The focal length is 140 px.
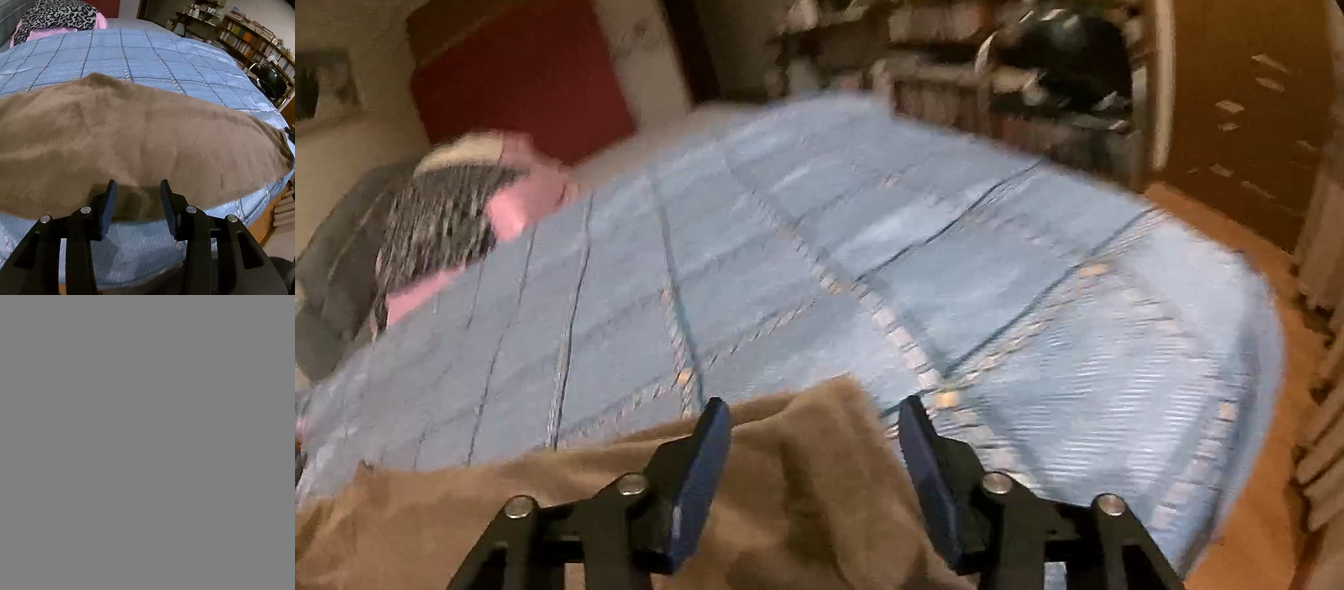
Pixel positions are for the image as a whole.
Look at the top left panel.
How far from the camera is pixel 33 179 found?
127 millimetres

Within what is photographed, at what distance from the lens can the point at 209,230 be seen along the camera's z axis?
0.198 feet

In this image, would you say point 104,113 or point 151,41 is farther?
point 151,41

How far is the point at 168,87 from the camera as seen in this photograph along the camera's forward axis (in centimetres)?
33.1

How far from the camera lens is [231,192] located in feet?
0.59

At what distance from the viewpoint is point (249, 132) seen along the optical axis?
260mm

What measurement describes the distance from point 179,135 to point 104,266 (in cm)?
21.0

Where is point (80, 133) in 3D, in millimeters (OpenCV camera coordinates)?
(-93, -20, 178)

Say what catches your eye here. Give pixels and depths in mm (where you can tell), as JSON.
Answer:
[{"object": "blue quilted bed", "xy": [138, 54], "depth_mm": 415}, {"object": "dark chair", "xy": [273, 79]}, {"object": "brown fleece pants", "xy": [116, 141], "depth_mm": 183}]

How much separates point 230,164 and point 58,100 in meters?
0.31

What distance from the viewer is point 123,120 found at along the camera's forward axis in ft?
0.67

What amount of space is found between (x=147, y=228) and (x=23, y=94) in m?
0.32

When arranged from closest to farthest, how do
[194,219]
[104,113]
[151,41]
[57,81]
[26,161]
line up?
1. [194,219]
2. [26,161]
3. [104,113]
4. [57,81]
5. [151,41]

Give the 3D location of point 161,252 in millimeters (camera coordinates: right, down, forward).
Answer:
(21, 134, 141)

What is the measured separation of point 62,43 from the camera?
366 mm

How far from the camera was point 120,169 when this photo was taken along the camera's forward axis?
0.16 meters

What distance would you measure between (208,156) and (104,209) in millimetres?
174

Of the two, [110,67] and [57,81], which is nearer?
[57,81]
